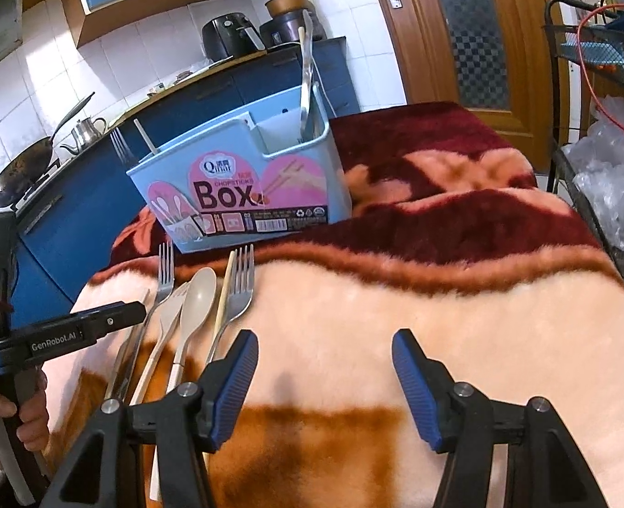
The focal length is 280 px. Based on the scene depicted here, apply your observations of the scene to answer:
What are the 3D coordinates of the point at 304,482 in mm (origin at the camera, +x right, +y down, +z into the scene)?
(-4, 97, 91)

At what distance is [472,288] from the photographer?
136 mm

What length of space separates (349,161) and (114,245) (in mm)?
389

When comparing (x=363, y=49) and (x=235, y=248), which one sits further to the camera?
(x=363, y=49)

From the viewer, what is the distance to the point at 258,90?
928mm

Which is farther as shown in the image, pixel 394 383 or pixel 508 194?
pixel 508 194

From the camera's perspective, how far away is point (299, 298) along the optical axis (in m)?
0.174

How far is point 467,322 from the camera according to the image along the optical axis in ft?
0.404

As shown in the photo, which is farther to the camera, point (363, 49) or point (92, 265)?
point (363, 49)

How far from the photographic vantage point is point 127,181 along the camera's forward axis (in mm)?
659

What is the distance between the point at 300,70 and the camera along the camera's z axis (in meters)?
1.063

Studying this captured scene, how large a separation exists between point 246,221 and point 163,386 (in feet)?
0.479

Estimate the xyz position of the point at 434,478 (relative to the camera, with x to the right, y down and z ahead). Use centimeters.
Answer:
(4.7, 8.7, 7.6)

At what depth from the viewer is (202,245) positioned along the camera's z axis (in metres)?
0.264

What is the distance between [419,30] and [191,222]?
1315mm

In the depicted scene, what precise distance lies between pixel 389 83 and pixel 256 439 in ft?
5.199

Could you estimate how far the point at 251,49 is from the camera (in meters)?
1.009
